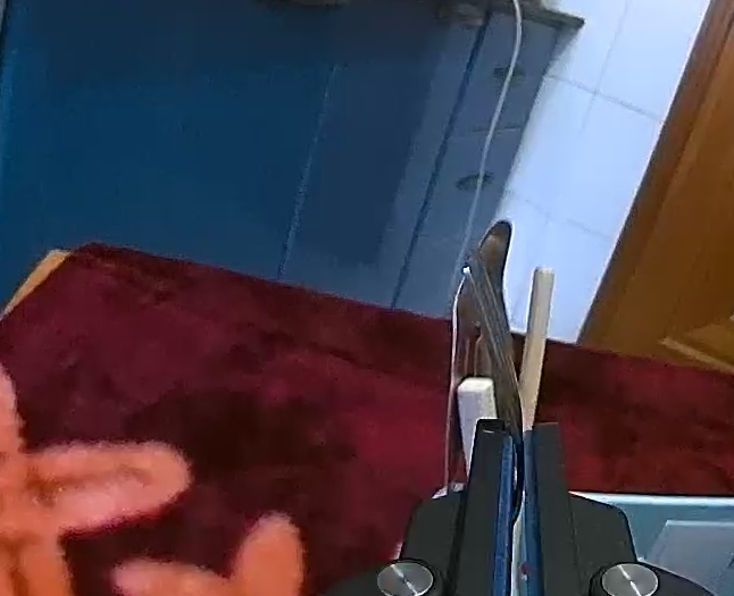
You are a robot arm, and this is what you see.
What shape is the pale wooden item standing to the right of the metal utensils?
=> A long, thin, straight stick
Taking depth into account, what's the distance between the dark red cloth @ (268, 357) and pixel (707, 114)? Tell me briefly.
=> Best guess: 1173 mm.
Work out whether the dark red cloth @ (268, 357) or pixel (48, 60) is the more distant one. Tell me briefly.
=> Pixel (48, 60) is the more distant one.
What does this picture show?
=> A black gripper is near some upright utensils above a surface with a dark red cover, with an orange hand-like shape at the left and blue cabinets behind.
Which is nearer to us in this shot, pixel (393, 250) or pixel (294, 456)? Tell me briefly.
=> The nearer one is pixel (294, 456).
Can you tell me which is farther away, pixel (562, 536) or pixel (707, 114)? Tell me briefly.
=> Pixel (707, 114) is further away.
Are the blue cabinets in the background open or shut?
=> The blue cabinets look shut.
